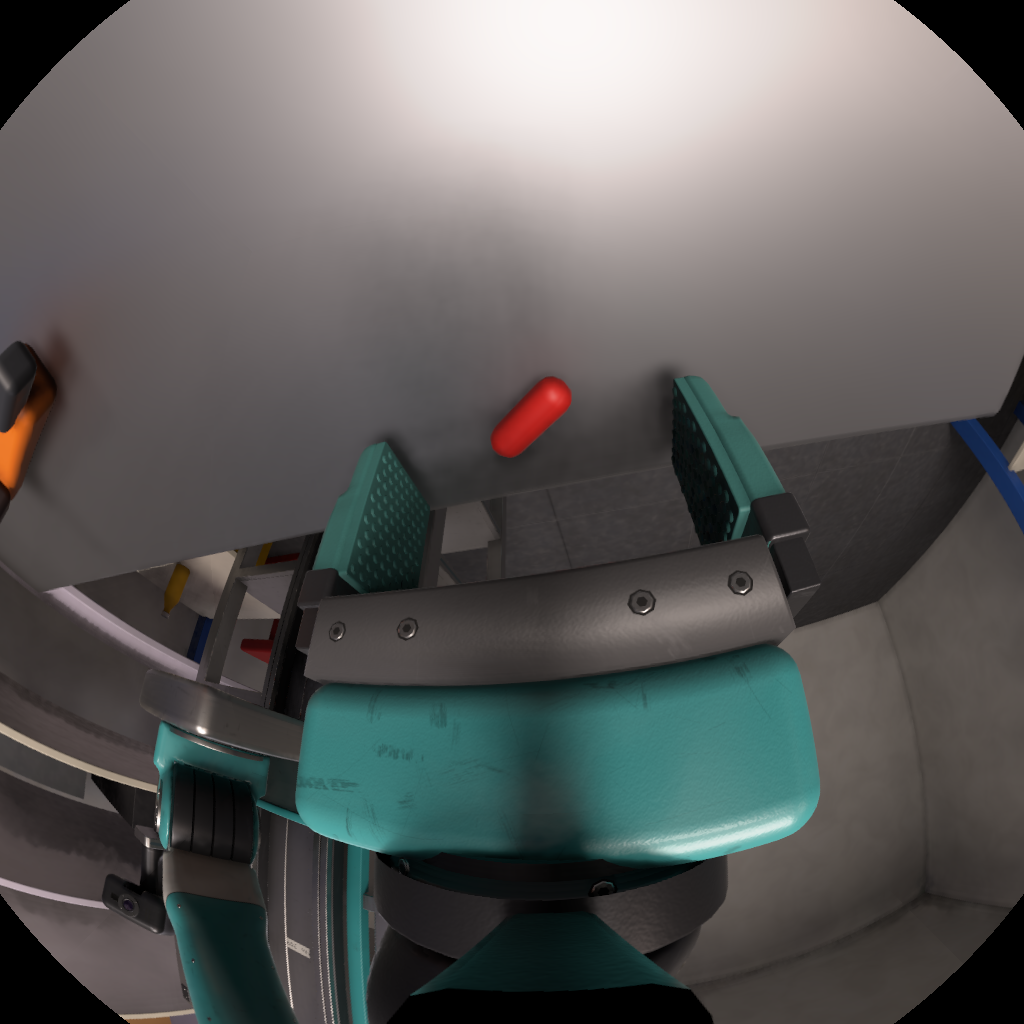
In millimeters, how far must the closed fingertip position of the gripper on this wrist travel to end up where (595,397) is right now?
28

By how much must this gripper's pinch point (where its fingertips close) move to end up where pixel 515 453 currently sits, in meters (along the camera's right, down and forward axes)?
(-0.007, 0.001, 0.004)

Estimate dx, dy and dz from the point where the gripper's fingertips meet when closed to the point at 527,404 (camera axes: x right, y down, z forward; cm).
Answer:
(-0.3, -1.3, -1.0)

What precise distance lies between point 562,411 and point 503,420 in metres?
0.021

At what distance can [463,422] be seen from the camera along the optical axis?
0.137 metres

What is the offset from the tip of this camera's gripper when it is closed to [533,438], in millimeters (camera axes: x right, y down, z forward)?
(-1, -3, -1)

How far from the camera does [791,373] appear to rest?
11.2 cm

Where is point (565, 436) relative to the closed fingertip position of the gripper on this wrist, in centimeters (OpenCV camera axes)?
(1.2, -0.7, 1.3)

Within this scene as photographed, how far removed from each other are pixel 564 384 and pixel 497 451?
0.110 feet

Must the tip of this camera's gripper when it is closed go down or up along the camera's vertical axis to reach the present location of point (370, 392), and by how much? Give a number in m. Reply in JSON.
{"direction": "up", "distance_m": 0.021}

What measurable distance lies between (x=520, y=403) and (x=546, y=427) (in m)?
0.012

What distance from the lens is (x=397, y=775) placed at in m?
0.051

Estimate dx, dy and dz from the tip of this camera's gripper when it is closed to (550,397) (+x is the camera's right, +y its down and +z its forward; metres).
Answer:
(0.004, -0.014, -0.014)

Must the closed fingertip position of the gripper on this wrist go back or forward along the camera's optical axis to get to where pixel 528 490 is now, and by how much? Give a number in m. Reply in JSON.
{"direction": "forward", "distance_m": 0.039}

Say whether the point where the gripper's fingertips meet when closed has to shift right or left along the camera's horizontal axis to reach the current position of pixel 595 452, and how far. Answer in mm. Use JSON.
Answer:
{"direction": "right", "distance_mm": 25}

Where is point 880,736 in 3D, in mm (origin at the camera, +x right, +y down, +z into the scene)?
(3477, 2118, 1969)

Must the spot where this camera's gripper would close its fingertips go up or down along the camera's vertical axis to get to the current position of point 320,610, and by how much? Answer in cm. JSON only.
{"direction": "down", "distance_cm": 4.4}

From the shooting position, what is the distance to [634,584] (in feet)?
0.206

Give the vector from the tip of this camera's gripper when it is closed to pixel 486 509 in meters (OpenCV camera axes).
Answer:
(-0.069, 0.015, 0.787)

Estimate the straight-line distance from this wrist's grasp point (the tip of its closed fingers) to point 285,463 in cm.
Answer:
11.2
